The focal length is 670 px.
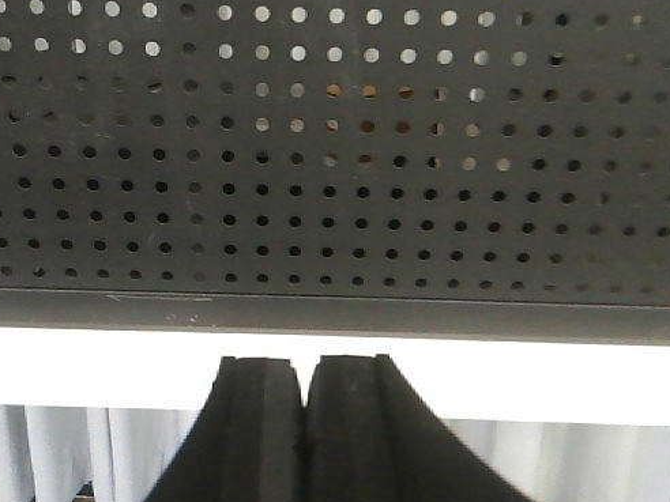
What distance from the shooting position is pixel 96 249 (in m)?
0.324

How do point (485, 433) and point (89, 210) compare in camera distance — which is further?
point (485, 433)

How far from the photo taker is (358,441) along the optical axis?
0.091 metres

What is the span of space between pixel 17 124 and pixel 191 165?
3.15 inches

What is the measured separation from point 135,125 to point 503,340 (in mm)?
213

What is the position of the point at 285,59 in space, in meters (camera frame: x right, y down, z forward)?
(-0.022, -0.084, 0.290)

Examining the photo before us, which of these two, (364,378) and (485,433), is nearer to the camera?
(364,378)

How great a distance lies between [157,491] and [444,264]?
267mm

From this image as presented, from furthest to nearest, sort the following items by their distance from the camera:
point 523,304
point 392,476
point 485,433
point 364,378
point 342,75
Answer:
1. point 485,433
2. point 523,304
3. point 342,75
4. point 364,378
5. point 392,476

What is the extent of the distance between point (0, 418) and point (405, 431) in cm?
127.6

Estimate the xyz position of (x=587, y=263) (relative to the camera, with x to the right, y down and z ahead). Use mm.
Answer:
(123, 6, 336)

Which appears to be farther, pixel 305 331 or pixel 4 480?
pixel 4 480

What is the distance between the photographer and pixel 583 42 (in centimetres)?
29.3

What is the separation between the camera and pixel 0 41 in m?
0.283

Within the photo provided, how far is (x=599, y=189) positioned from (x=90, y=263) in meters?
0.247

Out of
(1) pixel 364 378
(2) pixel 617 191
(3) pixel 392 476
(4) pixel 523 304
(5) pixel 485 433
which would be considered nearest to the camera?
(3) pixel 392 476

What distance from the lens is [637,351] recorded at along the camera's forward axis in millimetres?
355

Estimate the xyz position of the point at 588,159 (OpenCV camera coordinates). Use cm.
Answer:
(11.6, -4.2, 31.4)

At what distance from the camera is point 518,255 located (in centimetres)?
33.7

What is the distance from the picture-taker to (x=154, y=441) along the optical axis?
4.106ft

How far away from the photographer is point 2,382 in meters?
0.327

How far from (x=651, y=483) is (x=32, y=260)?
68.4cm

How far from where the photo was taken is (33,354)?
0.330 meters
